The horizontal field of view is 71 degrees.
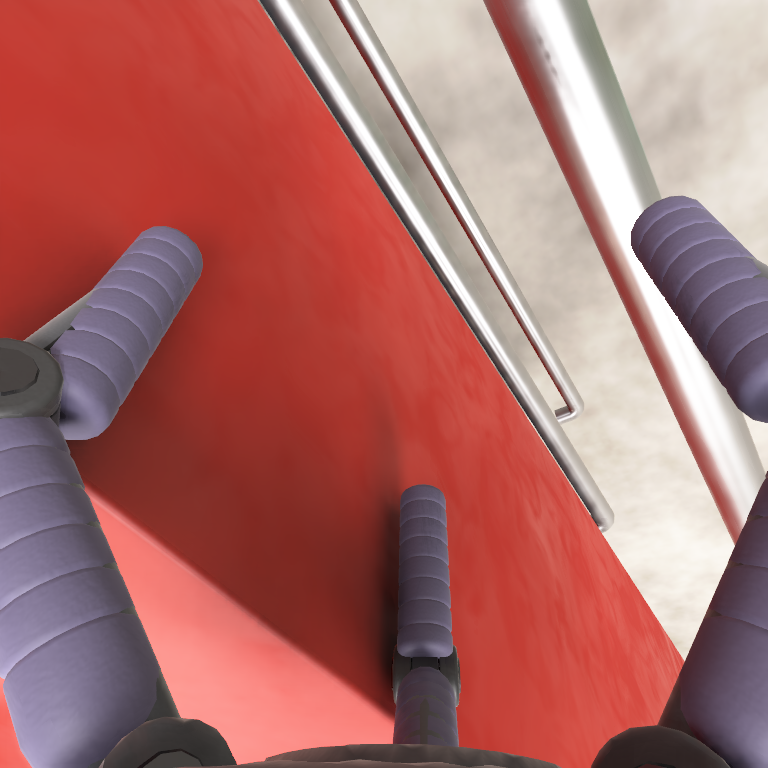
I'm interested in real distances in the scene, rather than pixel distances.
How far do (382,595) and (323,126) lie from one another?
0.21m

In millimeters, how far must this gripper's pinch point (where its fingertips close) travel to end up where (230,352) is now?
45

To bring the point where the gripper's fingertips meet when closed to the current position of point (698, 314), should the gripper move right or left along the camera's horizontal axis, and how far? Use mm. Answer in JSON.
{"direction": "right", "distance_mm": 40}

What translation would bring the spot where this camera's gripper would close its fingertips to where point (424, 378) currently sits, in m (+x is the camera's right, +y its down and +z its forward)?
(0.010, 0.006, 0.106)

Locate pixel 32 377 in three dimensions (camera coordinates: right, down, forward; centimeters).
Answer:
(-4.6, -0.1, 7.1)

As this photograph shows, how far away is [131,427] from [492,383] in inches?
10.08

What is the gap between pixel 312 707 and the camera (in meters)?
0.13

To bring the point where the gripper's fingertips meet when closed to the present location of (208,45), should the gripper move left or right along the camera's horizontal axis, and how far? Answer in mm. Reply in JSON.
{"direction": "left", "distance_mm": 68}

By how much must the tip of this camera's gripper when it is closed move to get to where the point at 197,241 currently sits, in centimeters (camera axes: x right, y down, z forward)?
(-5.5, -2.8, 0.9)

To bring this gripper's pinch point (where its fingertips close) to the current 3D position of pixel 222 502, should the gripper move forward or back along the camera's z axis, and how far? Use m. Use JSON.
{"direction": "back", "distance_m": 0.018}

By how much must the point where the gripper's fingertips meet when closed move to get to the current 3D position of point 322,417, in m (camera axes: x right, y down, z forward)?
(-0.025, 0.018, 0.026)

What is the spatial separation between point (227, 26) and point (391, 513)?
19.1 cm

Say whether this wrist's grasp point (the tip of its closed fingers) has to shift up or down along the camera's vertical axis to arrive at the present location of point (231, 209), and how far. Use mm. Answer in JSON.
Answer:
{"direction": "up", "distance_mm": 43}

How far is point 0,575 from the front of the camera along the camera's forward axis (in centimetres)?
5.8

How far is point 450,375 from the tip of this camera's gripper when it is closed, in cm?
14.0

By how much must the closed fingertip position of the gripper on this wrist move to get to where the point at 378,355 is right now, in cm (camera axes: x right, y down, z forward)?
(-1.0, -0.2, 7.5)

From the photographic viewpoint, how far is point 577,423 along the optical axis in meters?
1.13

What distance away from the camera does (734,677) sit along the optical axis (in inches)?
1.96

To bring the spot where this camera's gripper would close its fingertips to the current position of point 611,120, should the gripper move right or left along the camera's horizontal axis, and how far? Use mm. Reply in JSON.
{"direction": "right", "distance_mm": 53}

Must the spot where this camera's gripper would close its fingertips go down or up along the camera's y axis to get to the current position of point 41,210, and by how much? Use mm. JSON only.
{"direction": "up", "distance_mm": 24}
